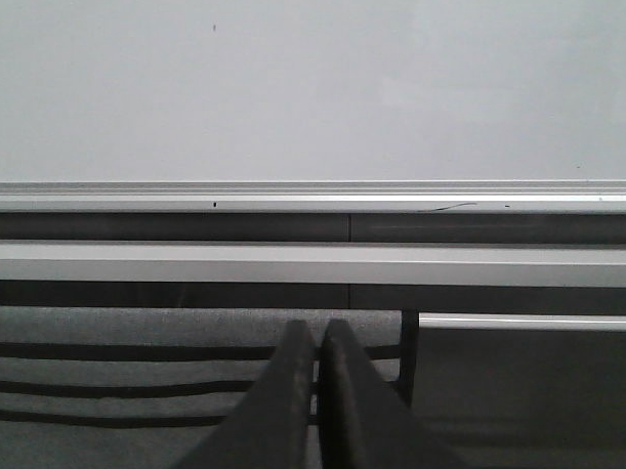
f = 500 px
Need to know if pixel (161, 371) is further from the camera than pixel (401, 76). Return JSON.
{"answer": true}
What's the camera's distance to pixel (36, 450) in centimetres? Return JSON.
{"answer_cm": 46.5}
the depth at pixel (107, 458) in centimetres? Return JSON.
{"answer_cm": 46.9}
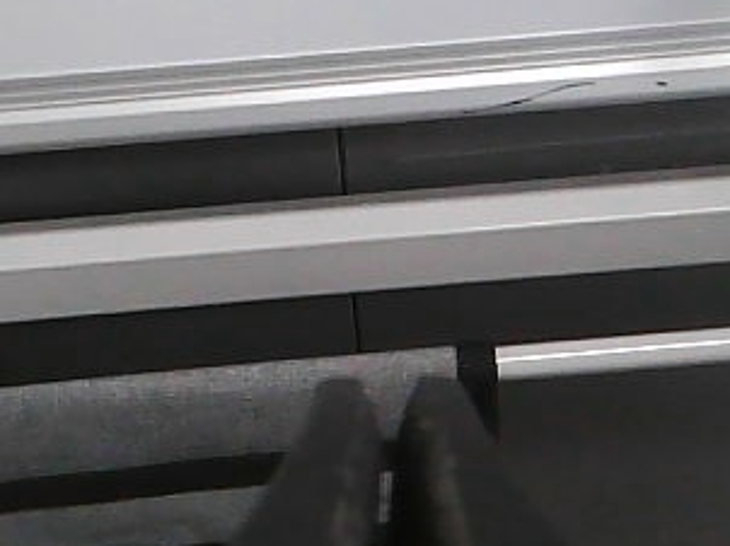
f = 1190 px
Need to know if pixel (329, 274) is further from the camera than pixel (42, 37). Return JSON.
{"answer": true}
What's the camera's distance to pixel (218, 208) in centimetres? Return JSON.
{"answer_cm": 32.4}
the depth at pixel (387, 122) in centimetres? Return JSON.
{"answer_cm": 29.3}
